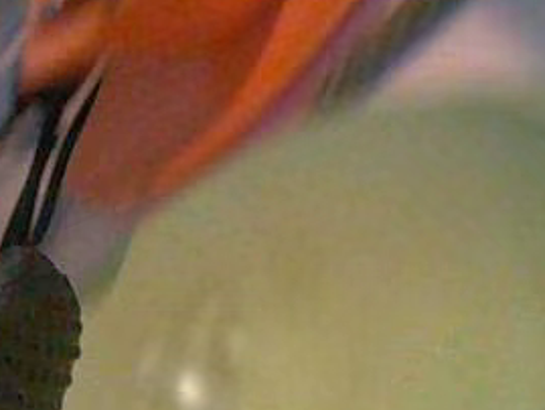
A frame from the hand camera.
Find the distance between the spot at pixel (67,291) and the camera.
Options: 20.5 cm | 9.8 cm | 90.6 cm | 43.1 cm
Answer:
9.8 cm
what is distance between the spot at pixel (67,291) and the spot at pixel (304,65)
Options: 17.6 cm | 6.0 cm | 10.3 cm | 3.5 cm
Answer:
17.6 cm
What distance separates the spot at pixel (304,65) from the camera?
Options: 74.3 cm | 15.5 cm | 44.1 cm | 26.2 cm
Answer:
26.2 cm
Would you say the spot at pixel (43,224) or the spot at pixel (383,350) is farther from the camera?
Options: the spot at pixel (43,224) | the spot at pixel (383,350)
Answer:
the spot at pixel (43,224)
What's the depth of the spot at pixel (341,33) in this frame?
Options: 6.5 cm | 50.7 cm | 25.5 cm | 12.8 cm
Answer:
25.5 cm
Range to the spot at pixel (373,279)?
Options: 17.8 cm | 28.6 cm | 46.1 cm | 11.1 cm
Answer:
17.8 cm
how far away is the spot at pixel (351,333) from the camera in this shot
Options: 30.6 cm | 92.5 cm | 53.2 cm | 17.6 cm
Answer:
17.6 cm
